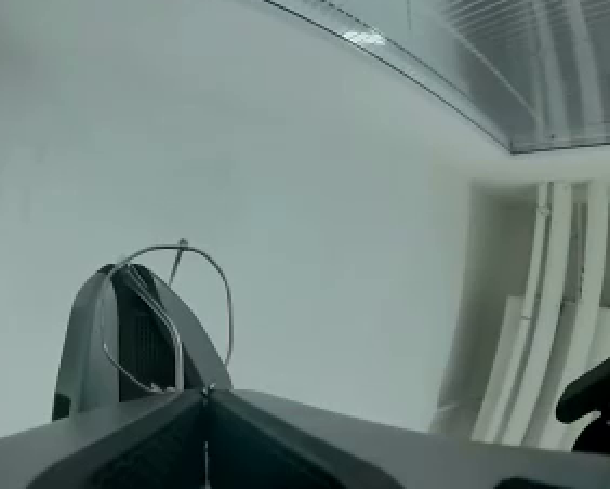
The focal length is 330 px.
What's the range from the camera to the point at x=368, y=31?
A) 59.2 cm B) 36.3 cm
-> A
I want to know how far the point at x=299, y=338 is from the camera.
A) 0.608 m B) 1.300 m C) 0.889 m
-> C
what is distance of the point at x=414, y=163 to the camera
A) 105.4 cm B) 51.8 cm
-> A
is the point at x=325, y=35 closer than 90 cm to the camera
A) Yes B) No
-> A
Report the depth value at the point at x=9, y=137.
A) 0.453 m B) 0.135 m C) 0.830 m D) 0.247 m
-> A
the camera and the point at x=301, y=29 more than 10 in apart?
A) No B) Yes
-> B
